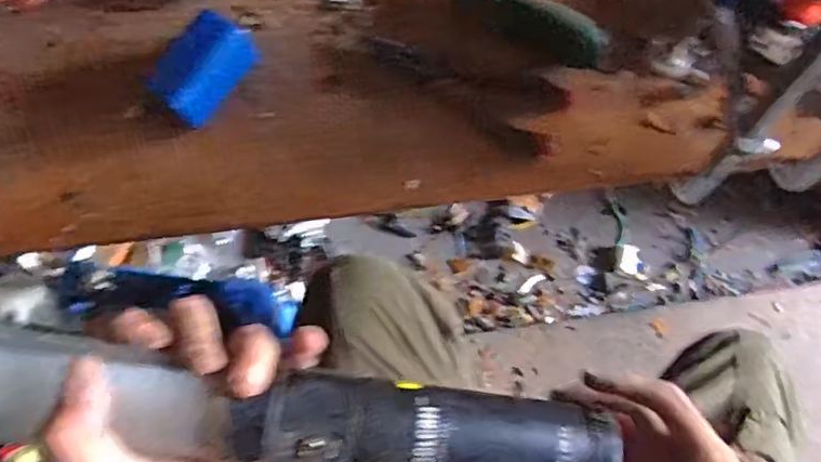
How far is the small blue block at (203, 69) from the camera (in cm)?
40.8
